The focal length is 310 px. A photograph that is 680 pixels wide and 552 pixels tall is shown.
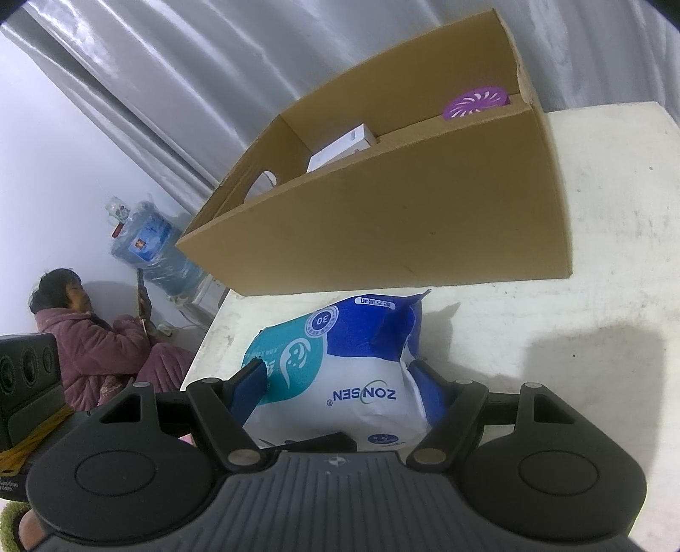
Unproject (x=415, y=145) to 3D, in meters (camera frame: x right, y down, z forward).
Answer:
(0.035, -0.058, 0.122)

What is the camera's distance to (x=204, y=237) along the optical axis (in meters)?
0.264

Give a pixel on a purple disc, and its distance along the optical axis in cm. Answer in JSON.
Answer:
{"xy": [476, 102], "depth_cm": 21.8}

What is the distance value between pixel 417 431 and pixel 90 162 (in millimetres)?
1086

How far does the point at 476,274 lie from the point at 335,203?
0.095 metres

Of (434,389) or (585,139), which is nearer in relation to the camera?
(434,389)

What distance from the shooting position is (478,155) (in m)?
0.113

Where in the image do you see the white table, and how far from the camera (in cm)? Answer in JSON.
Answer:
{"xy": [595, 212], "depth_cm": 15.3}

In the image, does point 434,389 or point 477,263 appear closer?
point 434,389

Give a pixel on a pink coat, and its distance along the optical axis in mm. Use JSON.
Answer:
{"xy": [85, 340], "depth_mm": 610}

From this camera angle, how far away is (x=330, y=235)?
0.654ft

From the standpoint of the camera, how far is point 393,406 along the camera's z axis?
0.101m

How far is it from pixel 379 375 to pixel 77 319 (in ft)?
2.805

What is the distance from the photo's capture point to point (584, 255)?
147 millimetres

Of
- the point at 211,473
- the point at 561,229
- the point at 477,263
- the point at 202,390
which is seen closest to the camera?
the point at 211,473

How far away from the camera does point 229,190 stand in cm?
34.7

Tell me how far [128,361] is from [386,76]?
2.731 feet

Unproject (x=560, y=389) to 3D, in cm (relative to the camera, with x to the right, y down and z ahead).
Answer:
(11.5, 5.4, 12.1)

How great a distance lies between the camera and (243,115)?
1.746 ft

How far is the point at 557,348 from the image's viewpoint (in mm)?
134

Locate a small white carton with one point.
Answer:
(340, 149)

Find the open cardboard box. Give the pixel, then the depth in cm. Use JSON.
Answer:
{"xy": [404, 221], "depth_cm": 16.4}

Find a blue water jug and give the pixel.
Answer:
(149, 251)
